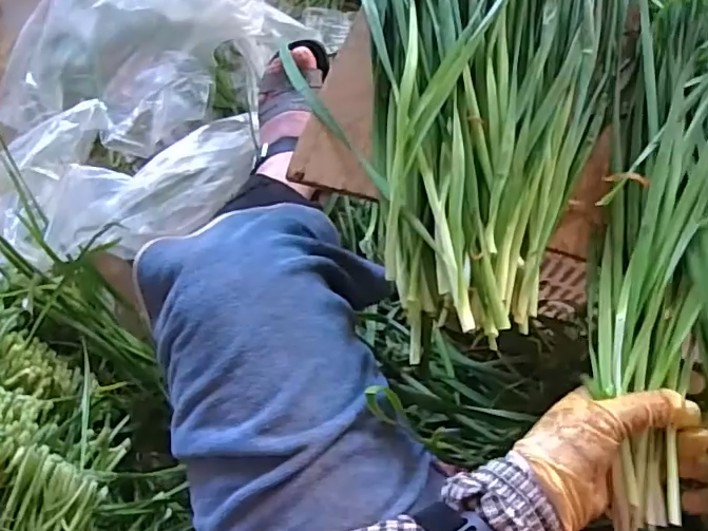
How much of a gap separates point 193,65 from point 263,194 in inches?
15.92

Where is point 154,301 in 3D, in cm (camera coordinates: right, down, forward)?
(-13.5, 1.7, 42.3)

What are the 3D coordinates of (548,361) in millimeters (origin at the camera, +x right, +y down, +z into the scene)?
(155, 76, 497)

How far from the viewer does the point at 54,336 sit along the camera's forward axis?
29.96 inches

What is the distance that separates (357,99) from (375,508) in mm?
285

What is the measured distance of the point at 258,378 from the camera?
1.188 feet

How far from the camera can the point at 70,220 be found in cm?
73.8

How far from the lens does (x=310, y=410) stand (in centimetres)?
36.8

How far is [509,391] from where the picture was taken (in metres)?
0.55

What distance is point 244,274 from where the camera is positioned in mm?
376

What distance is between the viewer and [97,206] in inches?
29.15

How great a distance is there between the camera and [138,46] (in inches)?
38.88

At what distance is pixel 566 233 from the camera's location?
437 millimetres

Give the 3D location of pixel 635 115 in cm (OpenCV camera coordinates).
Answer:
(20.0, -12.0, 44.6)
